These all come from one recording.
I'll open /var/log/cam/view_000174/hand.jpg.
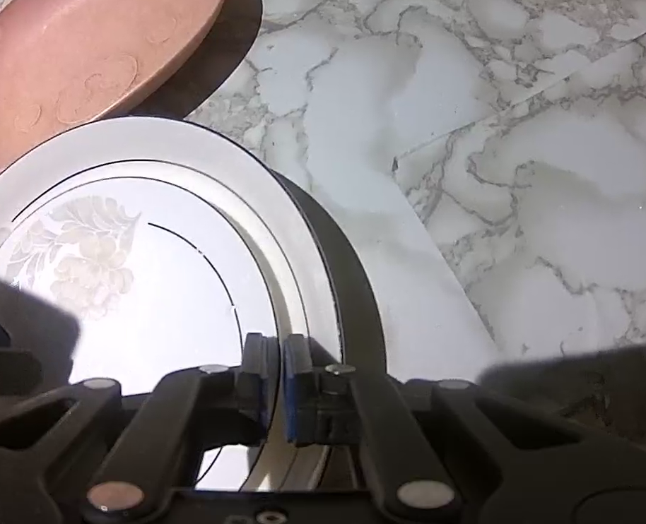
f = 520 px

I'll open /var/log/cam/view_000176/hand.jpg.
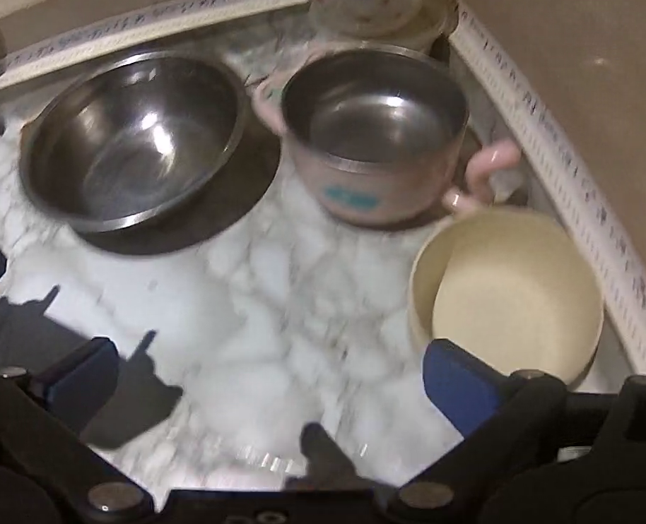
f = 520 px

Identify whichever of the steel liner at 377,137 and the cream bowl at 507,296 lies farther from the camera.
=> The steel liner.
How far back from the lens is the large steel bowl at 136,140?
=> 432 millimetres.
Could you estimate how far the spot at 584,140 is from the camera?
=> 287 millimetres.
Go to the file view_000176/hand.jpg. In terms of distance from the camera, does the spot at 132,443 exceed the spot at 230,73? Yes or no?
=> No.
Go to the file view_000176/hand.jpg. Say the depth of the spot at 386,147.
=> 373 millimetres.
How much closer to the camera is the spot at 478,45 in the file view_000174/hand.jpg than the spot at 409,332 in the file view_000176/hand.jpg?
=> 103 millimetres.
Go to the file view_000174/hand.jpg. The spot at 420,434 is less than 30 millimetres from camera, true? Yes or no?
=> No.
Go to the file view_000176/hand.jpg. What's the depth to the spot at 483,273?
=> 331 millimetres.
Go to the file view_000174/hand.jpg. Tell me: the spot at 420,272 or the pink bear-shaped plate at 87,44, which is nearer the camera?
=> The spot at 420,272.
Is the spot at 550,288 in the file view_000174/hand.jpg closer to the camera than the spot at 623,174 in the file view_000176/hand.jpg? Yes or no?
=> Yes.
